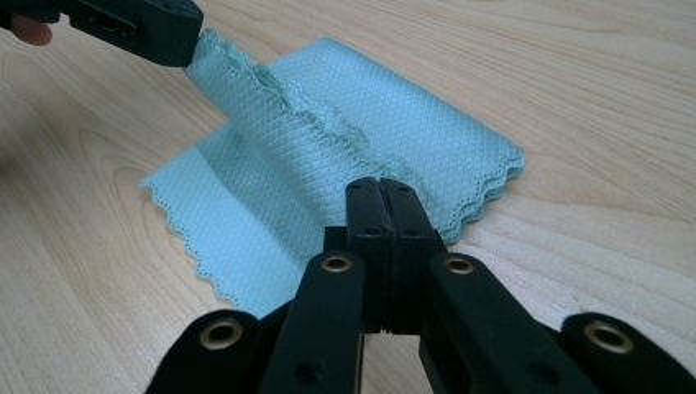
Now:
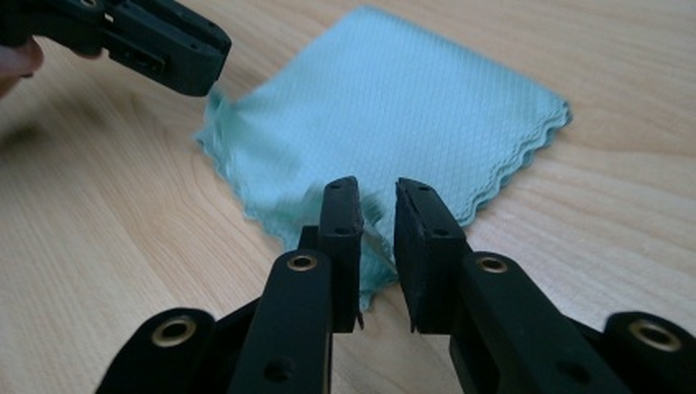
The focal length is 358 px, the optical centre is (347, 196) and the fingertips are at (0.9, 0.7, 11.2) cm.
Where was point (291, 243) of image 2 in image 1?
[245, 303]
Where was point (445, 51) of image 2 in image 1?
[404, 86]
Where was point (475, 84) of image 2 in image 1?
[439, 121]
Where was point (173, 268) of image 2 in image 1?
[122, 333]
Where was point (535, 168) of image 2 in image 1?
[487, 221]
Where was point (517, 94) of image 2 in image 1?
[480, 134]
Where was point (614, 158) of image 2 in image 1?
[561, 211]
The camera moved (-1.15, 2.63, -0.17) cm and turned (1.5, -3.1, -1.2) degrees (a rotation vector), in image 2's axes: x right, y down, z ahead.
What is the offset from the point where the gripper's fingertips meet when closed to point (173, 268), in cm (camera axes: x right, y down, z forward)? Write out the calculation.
Match in image 1: (122, 333)
Lens distortion: small
With the camera's turn undone = (122, 333) rotated by (-1.5, 3.1, 1.2) degrees = (143, 335)
Parallax in y = 335 - 268 = 67 px
Pixels from centre = 335 - 196 = 139 px
Depth = (focal length * move down - pixels from centre * move ahead) / parallax = (358 * 2.63 - 139 * (-0.17)) / 67 = (941.54 - (-23.63)) / 67 = 965.17 / 67 = 14.4 cm
Right of the camera = (x - centre x) * depth / focal length = (173 - 347) * 14.4 / 358 = -7.0 cm
Down from the camera = (y - centre y) * depth / focal length = (268 - 196) * 14.4 / 358 = 2.9 cm
From the fingertips = (right, down, depth) - fingertips = (-7.0, 2.9, 14.4) - (0.9, 0.7, 11.2) = (-7.9, 2.2, 3.2) cm
Between the fingers? no
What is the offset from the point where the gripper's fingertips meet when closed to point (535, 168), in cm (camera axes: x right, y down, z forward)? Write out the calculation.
Match in image 1: (487, 221)
Lens distortion: small
With the camera's turn undone = (487, 221) rotated by (-1.5, 3.1, 1.2) degrees = (510, 234)
Parallax in y = 234 - 168 = 66 px
Pixels from centre = 234 - 196 = 38 px
Depth = (focal length * move down - pixels from centre * move ahead) / parallax = (358 * 2.63 - 38 * (-0.17)) / 66 = (941.54 - (-6.46)) / 66 = 948 / 66 = 14.4 cm
Right of the camera = (x - centre x) * depth / focal length = (535 - 347) * 14.4 / 358 = 7.6 cm
Down from the camera = (y - centre y) * depth / focal length = (168 - 196) * 14.4 / 358 = -1.1 cm
From the fingertips = (right, down, depth) - fingertips = (7.6, -1.1, 14.4) - (0.9, 0.7, 11.2) = (6.7, -1.8, 3.2) cm
Between the fingers? no
